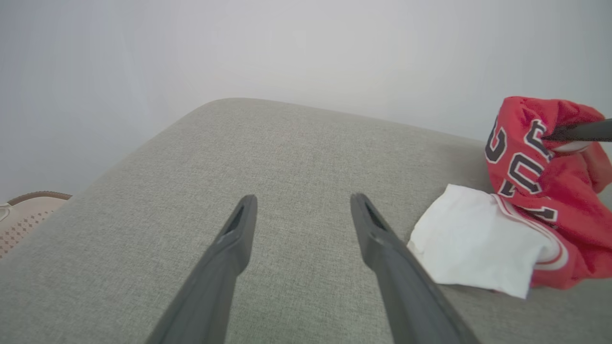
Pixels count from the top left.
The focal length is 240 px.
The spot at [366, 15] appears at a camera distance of 491 millimeters.
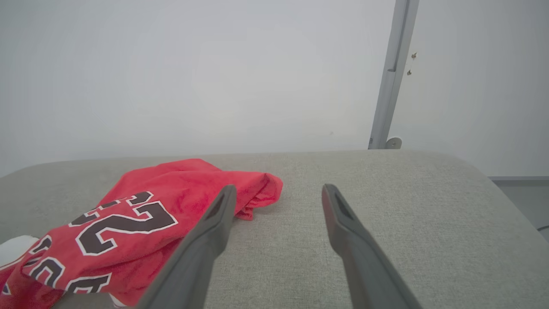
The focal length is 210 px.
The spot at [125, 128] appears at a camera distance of 608 millimeters.
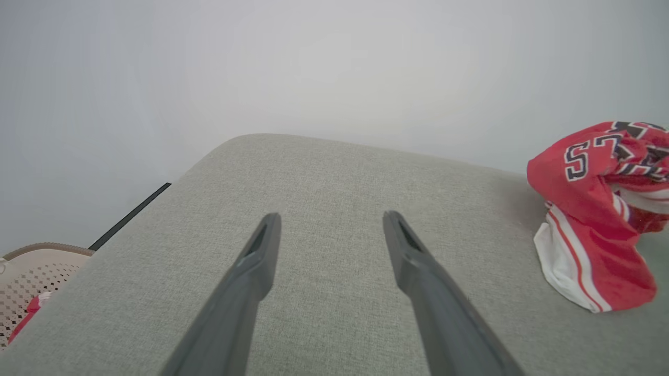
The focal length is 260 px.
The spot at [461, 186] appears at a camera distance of 375 millimeters.
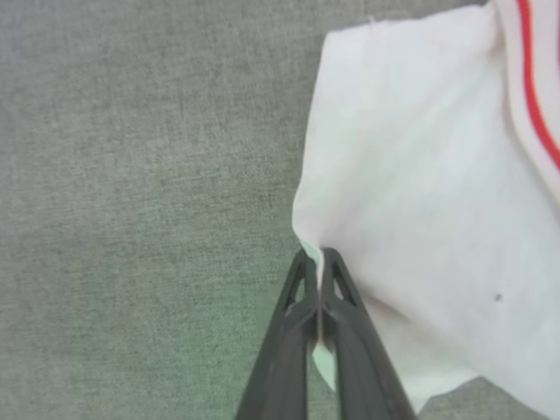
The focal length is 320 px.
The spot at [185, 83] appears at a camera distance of 114 millimeters.
